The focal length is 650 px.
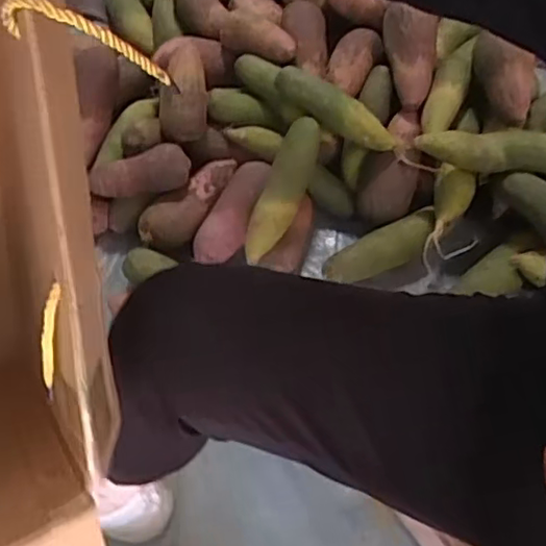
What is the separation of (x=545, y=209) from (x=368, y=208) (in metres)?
0.240

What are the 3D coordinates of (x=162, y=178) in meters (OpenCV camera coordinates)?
(-0.161, -0.138, 0.944)

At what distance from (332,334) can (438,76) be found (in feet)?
1.854

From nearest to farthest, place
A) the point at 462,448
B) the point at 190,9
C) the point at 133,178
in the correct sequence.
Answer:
the point at 462,448 < the point at 133,178 < the point at 190,9

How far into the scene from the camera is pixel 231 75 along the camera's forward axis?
3.481 ft

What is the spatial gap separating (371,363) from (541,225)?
1.542 ft

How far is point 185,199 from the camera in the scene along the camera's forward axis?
3.101ft

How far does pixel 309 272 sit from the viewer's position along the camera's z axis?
3.152 feet

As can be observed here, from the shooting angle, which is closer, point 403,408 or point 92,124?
point 403,408

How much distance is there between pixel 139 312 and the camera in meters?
0.478

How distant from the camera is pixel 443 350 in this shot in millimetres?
517

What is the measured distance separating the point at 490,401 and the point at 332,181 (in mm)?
525

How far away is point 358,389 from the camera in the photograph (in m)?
0.505

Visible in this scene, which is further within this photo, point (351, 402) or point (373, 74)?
point (373, 74)

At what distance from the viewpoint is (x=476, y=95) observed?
3.036 feet

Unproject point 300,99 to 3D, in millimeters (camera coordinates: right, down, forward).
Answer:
(39, -247, 923)

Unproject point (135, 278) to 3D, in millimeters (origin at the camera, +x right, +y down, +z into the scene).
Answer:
(-189, 7, 901)

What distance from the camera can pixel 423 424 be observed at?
499 mm

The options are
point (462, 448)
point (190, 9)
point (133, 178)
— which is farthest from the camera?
point (190, 9)

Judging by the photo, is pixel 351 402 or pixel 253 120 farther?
pixel 253 120

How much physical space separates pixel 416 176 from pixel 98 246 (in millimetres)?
474

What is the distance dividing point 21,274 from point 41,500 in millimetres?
204

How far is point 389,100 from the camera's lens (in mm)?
984
